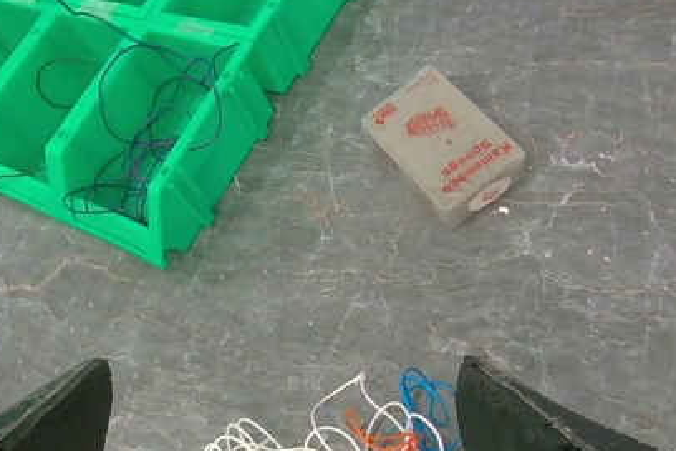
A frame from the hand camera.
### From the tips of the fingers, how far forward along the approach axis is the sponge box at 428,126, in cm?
30.7

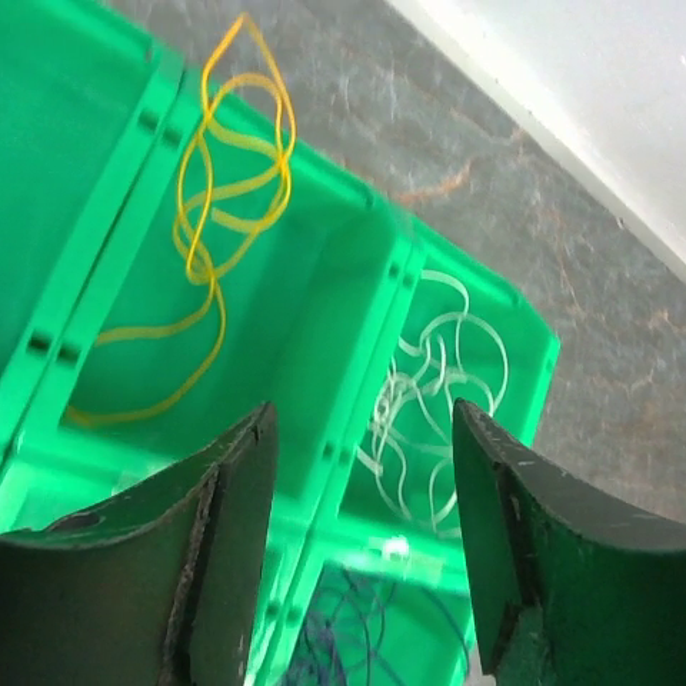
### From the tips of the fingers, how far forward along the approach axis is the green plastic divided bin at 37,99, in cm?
16.4

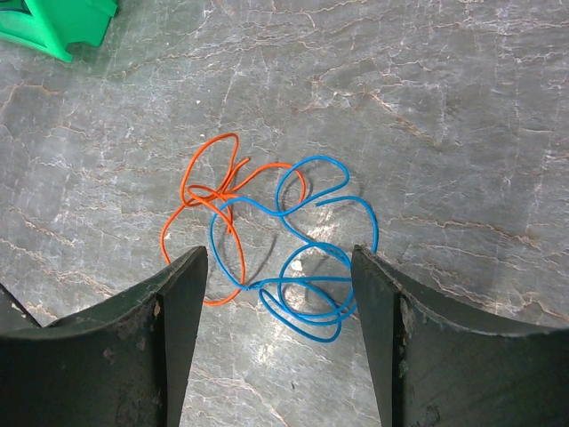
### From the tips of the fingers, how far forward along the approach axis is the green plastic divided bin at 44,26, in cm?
18.9

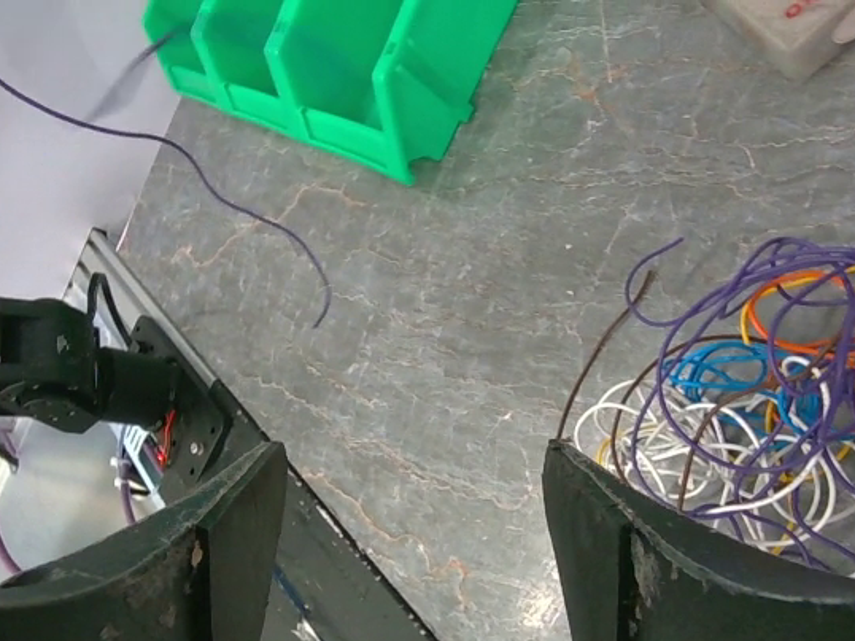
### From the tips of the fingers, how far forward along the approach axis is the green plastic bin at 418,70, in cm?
27.3

